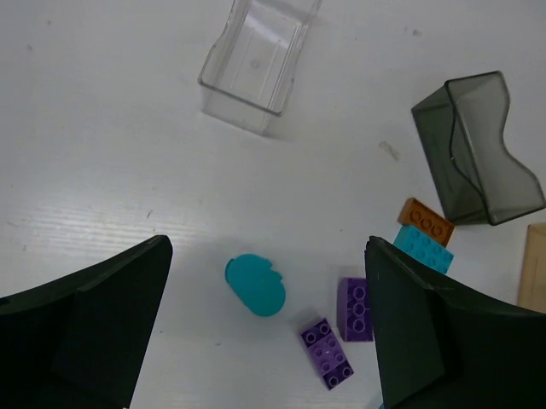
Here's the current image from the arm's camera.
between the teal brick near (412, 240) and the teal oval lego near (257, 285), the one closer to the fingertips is the teal oval lego.
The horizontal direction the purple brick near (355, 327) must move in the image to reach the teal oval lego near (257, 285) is left.
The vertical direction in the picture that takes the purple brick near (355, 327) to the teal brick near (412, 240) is up.
